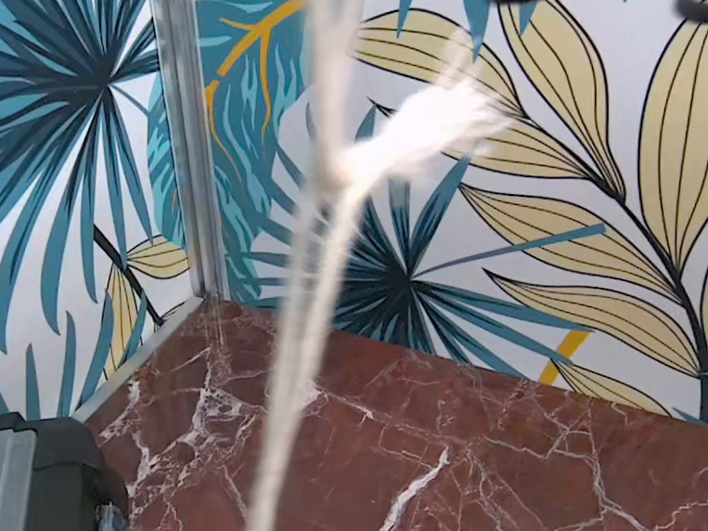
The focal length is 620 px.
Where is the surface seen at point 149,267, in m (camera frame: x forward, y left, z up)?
(0.749, 0.254, -0.001)

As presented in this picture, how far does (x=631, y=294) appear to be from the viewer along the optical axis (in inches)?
26.73

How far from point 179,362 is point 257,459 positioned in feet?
0.568

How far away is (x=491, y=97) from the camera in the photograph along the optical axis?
642mm

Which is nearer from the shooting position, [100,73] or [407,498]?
[407,498]

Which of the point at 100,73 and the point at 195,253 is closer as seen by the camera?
the point at 100,73

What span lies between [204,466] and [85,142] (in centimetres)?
32.9

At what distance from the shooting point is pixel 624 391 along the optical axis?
2.379 ft

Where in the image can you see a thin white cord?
[290,365]

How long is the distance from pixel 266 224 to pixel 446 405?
307 mm

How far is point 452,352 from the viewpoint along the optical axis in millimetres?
783

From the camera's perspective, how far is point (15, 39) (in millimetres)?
524

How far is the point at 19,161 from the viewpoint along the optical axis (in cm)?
53.9

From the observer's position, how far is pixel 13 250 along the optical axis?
541mm

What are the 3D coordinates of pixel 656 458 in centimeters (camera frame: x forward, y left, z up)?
(60.7, -26.1, -16.5)

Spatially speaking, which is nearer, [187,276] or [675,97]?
[675,97]

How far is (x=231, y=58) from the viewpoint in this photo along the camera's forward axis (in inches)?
28.16

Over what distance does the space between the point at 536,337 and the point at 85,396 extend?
50.5 cm
